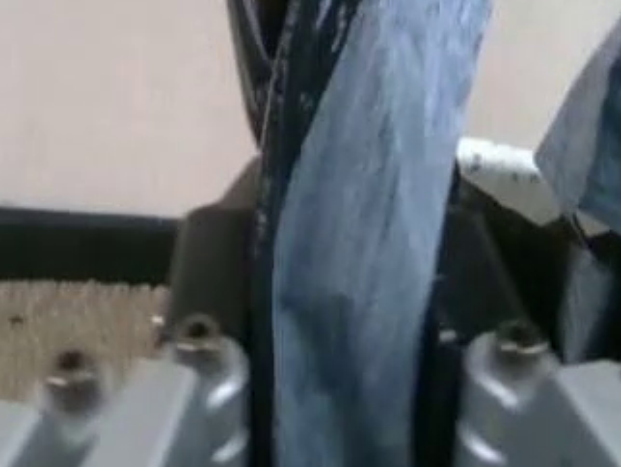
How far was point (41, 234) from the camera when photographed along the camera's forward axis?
45.3 centimetres

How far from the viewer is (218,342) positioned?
3.72 inches

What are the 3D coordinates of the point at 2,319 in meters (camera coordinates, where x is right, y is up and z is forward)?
(-0.225, -0.047, 0.443)

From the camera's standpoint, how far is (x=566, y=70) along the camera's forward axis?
1.754 ft

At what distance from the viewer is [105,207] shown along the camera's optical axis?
0.465 metres

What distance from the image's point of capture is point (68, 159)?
435 millimetres

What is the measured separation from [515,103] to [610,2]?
9.1 centimetres

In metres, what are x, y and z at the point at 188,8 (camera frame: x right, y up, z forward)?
(-0.081, 0.111, 0.405)

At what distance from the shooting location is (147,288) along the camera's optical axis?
510 millimetres

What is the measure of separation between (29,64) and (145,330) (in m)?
0.178

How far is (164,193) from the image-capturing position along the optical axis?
18.73 inches

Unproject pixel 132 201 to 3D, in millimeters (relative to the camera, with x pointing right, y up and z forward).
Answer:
(-136, 18, 470)

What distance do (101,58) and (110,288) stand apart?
15.3 cm

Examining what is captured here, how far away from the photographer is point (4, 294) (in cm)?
45.6

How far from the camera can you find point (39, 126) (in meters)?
0.414
